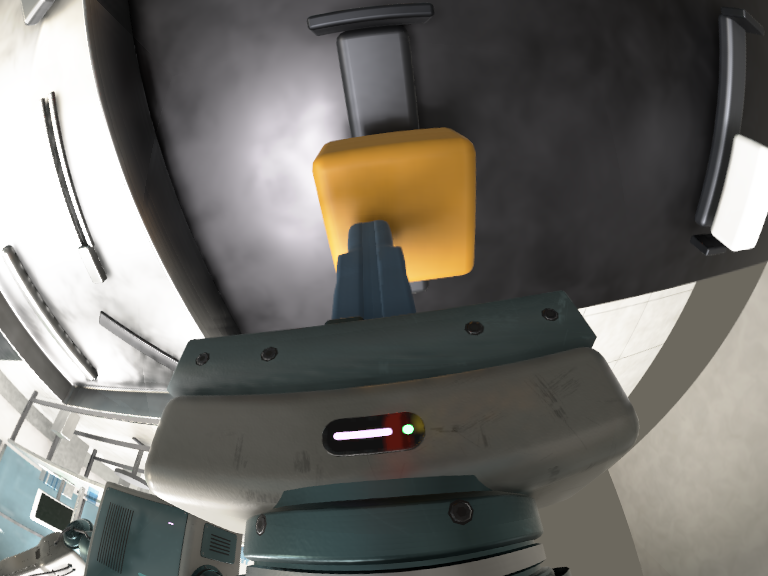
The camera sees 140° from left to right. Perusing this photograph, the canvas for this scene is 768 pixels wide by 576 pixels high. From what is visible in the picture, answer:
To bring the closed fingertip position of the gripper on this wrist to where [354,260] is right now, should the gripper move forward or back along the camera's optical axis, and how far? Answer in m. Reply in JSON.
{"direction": "back", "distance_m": 0.036}

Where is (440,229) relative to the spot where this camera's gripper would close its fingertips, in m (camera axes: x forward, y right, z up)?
(0.005, 0.038, 0.006)

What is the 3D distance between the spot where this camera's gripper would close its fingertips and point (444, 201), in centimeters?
4.3

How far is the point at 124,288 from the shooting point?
0.28 meters

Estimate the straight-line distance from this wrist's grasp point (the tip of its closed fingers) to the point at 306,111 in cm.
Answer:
12.9

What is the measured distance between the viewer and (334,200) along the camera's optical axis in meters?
0.15

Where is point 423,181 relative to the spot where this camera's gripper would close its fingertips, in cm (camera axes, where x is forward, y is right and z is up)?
(-1.2, 2.7, 2.7)

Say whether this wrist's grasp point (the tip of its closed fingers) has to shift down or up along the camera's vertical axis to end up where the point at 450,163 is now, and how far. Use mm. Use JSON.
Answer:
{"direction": "up", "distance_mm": 36}

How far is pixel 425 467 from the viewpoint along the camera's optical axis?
0.153ft

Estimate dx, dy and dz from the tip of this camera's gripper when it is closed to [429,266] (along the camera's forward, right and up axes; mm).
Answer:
(19, 33, -13)

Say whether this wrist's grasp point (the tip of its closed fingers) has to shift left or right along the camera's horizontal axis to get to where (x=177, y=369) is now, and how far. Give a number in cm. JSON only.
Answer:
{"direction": "left", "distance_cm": 5.0}

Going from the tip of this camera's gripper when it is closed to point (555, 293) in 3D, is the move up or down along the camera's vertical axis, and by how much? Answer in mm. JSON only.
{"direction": "down", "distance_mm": 27}

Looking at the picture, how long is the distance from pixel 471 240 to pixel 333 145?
0.309 feet

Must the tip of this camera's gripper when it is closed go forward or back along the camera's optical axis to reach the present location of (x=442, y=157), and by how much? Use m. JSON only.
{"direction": "back", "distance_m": 0.020}

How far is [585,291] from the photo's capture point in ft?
1.10

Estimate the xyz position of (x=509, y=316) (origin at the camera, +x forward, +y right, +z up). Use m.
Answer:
(0.073, 0.031, -0.007)

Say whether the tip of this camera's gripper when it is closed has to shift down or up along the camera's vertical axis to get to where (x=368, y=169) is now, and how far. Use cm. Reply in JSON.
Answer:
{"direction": "up", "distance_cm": 3.2}

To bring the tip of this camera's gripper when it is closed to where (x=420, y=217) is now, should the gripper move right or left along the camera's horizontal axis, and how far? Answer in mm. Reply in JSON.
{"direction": "right", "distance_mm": 26}

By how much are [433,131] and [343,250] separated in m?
0.09

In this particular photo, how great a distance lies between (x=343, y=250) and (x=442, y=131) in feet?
0.29
